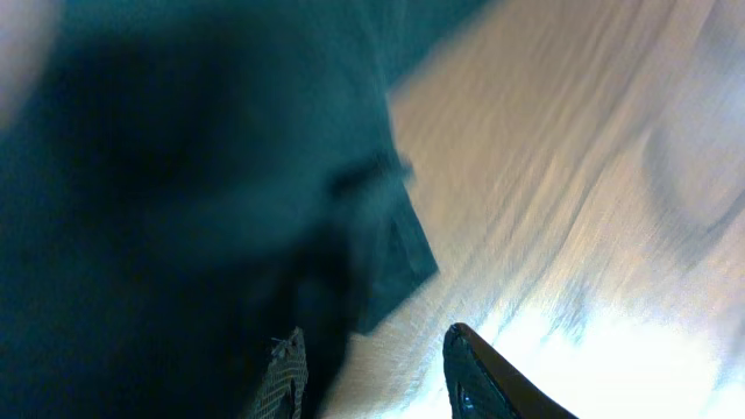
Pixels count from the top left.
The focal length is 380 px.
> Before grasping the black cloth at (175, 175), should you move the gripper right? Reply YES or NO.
NO
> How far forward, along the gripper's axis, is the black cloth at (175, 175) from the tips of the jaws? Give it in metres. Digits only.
0.068
